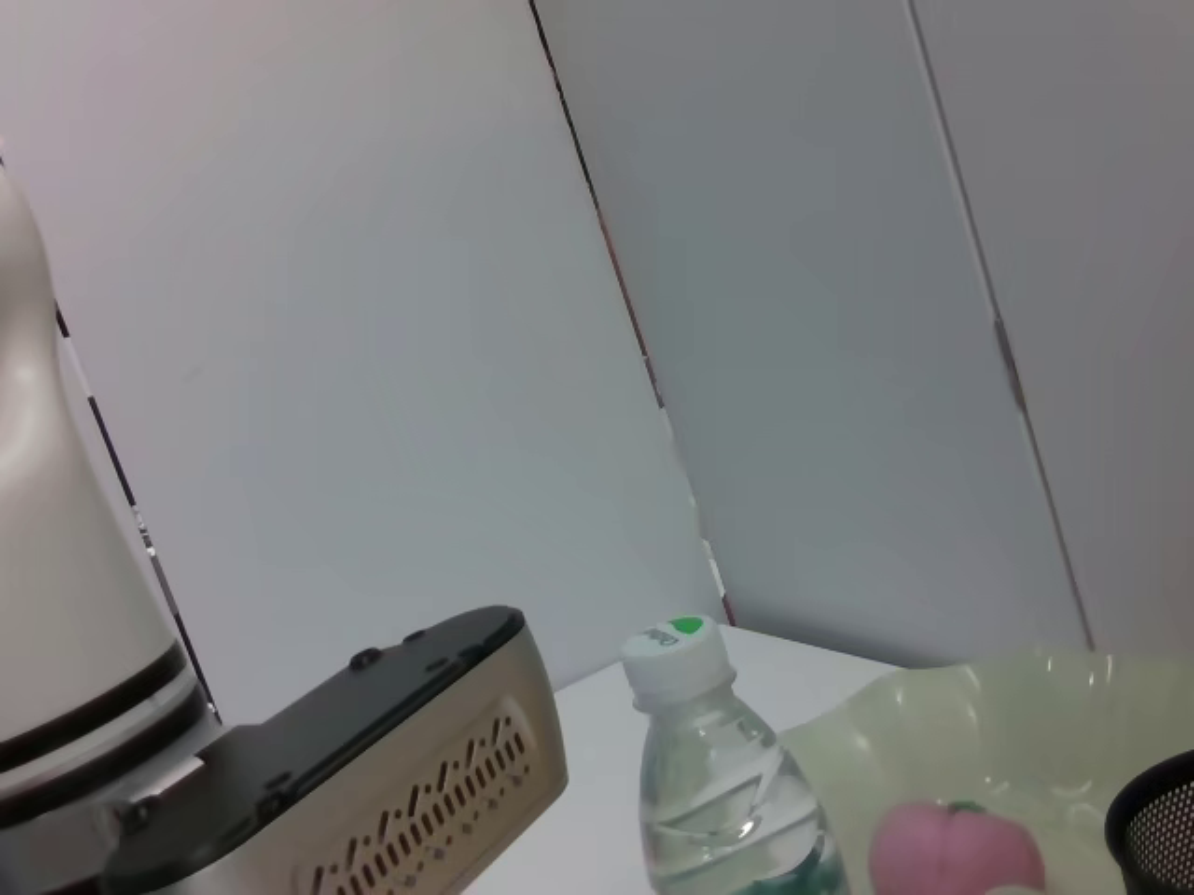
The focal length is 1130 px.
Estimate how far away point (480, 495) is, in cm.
88.3
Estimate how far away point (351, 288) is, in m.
0.841
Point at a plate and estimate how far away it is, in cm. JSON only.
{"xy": [1064, 716], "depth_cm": 53.6}
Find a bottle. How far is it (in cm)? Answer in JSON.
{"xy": [719, 785], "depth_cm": 34.5}
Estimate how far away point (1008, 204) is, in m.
0.537
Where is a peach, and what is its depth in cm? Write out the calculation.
Location: (952, 849)
Edge pixels: (870, 849), (1038, 849)
Size in the image = 1038 - 870 = 168 px
Physical size: about 6.3 cm
Depth = focal length * physical size / size in the image = 1130 * 6.3 / 168 = 42.4 cm
